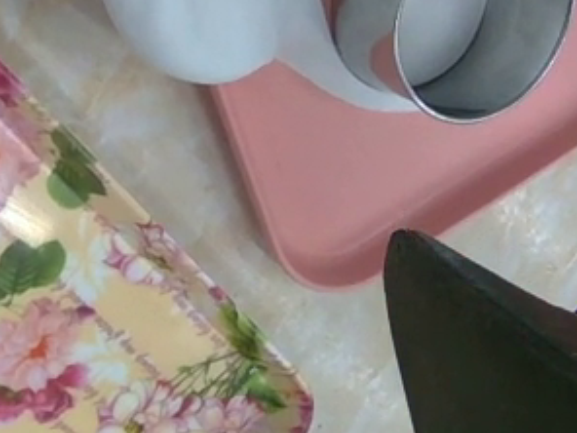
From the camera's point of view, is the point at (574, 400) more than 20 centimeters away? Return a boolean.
False
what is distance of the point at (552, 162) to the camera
Around 34.3 centimeters.
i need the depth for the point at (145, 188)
Close to 26.9 centimeters.
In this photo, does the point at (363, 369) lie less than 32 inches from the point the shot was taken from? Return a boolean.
True
